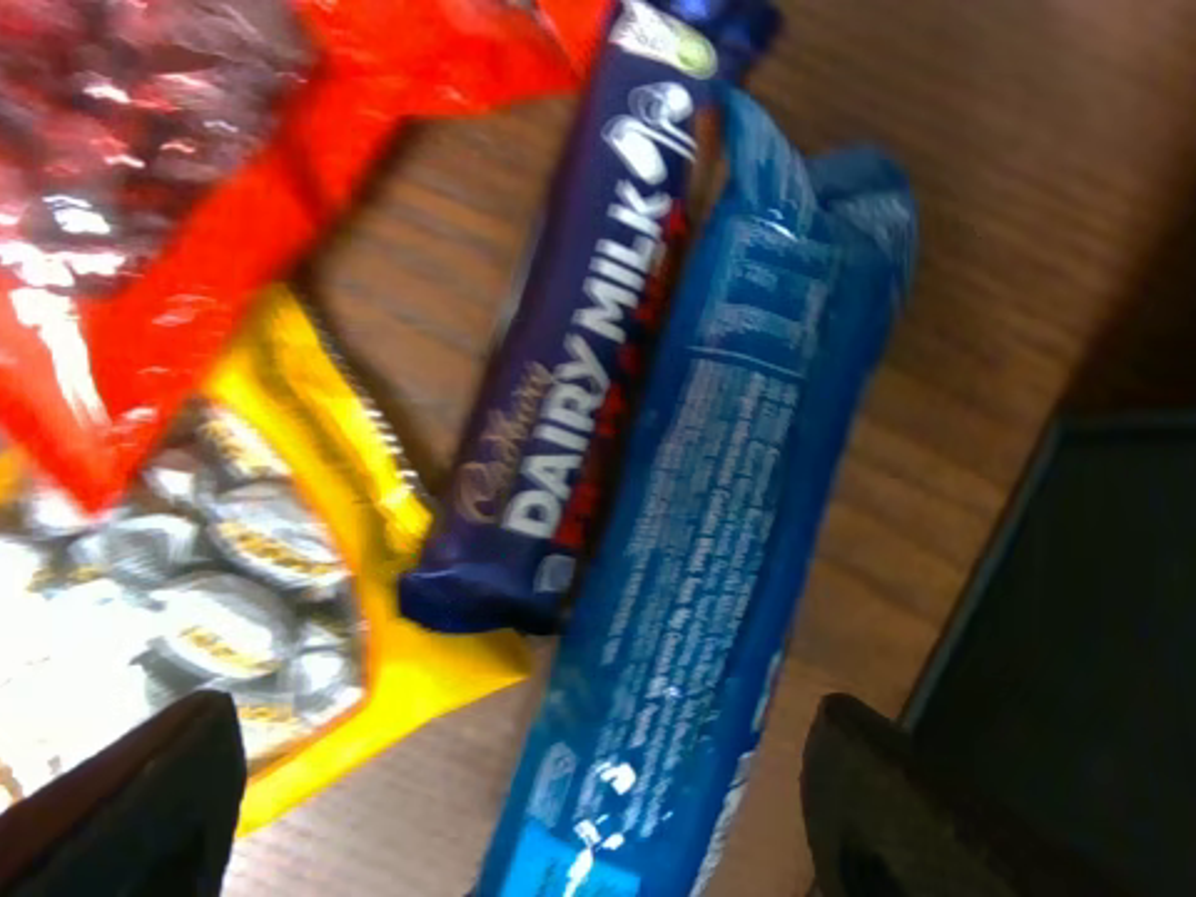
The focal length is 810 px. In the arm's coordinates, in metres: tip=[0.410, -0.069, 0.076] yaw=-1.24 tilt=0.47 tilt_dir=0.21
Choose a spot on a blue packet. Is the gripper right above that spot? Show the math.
Blue packet: pixel (629, 781)
Going straight down, the gripper lands at: (491, 620)
Gap right in the picture ≈ 0.024 m
Gap up in the picture ≈ -0.024 m
Picture right, in the arm's axes = (cos(yaw), sin(yaw)) = (cos(-1.24), sin(-1.24)) = (0.325, -0.946)
Picture up, in the arm's axes = (-sin(yaw), cos(yaw)) = (0.946, 0.325)
Move = gap right × picture right + gap up × picture up = 0.024 × (0.325, -0.946) + (-0.024) × (0.946, 0.325) = (-0.015, -0.031) m
Goal = tip + move = (0.410, -0.069) + (-0.015, -0.031) = (0.395, -0.100) m
Distance to move = √((-0.015)² + (-0.031)²) = 0.034 m
Lined up (within 0.02 m)? 0.034 ≥ 0.02, so no
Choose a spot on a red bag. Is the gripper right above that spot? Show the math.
Red bag: pixel (75, 360)
Going straight down, the gripper lands at: (491, 620)
Gap right in the picture ≈ -0.073 m
Gap up in the picture ≈ 0.049 m
Picture right, in the arm's axes = (cos(yaw), sin(yaw)) = (cos(-1.24), sin(-1.24)) = (0.325, -0.946)
Picture up, in the arm's axes = (-sin(yaw), cos(yaw)) = (0.946, 0.325)
Move = gap right × picture right + gap up × picture up = -0.073 × (0.325, -0.946) + 0.049 × (0.946, 0.325) = (0.023, 0.085) m
Goal = tip + move = (0.410, -0.069) + (0.023, 0.085) = (0.433, 0.016) m
Distance to move = √(0.023² + 0.085²) = 0.088 m
Lined up (within 0.02 m)? 0.088 ≥ 0.02, so no
